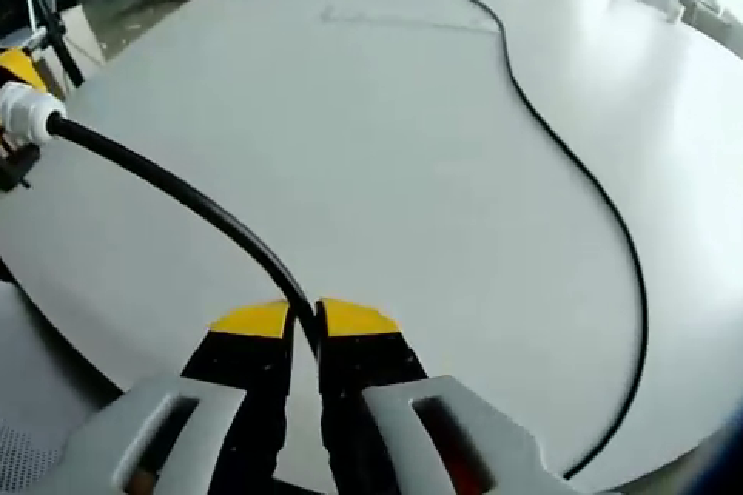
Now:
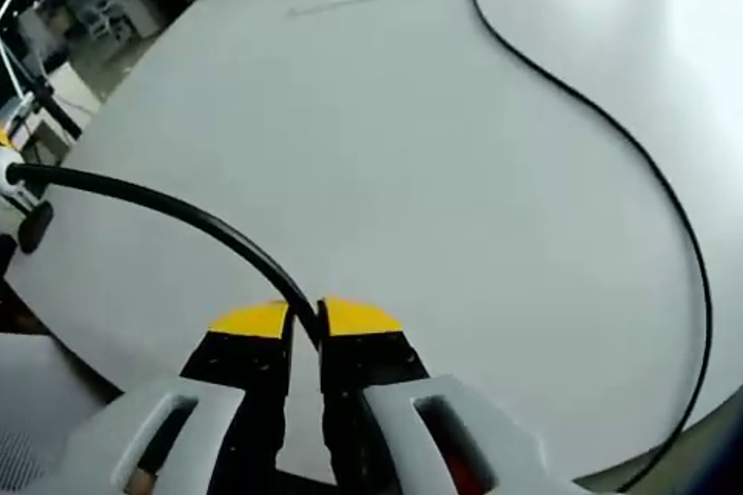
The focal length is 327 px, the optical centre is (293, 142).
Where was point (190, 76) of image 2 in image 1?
[208, 52]
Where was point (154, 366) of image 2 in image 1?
[124, 337]
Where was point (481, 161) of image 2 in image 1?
[482, 205]
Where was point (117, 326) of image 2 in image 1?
[90, 288]
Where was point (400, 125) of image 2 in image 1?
[412, 153]
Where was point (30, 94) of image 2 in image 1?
[42, 29]
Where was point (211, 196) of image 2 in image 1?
[213, 179]
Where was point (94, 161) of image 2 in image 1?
[95, 115]
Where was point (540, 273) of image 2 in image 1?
[515, 320]
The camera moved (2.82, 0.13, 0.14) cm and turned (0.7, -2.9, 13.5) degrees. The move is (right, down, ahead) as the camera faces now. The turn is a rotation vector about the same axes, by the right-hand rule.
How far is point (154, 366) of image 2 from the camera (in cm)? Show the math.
In image 1: (124, 337)
Lens distortion: too large to triangulate
Estimated depth ≈ 19.8 cm
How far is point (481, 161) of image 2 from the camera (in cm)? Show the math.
In image 1: (482, 205)
Lens distortion: too large to triangulate
Estimated depth ≈ 21.7 cm
